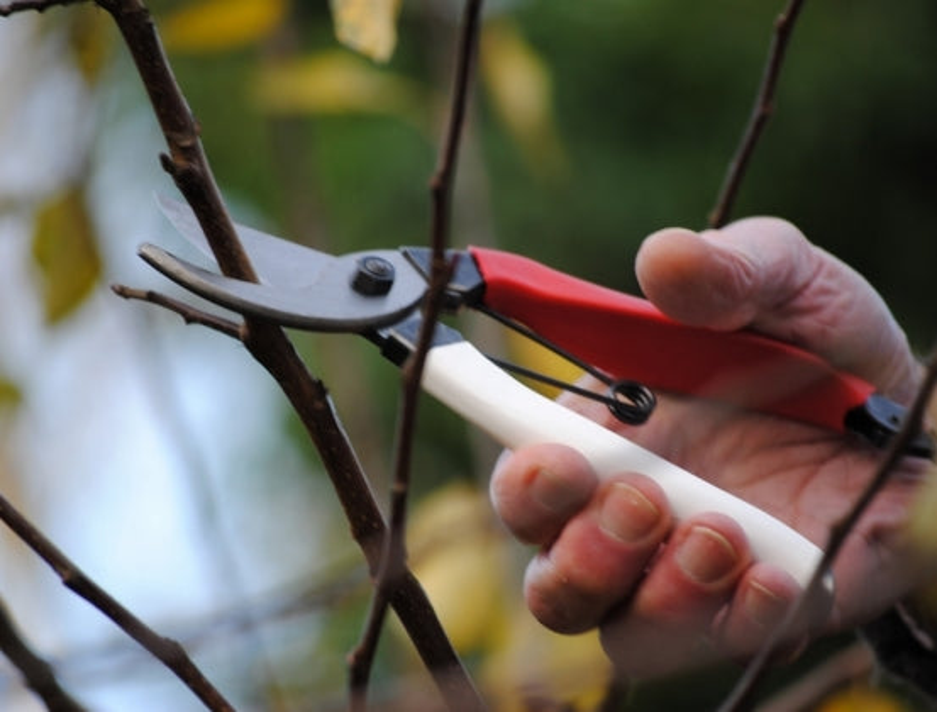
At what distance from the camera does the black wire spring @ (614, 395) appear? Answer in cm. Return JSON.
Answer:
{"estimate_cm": 52.4}
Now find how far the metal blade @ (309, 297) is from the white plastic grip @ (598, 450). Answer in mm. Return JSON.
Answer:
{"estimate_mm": 78}
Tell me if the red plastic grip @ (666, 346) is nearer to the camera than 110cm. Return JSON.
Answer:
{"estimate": true}
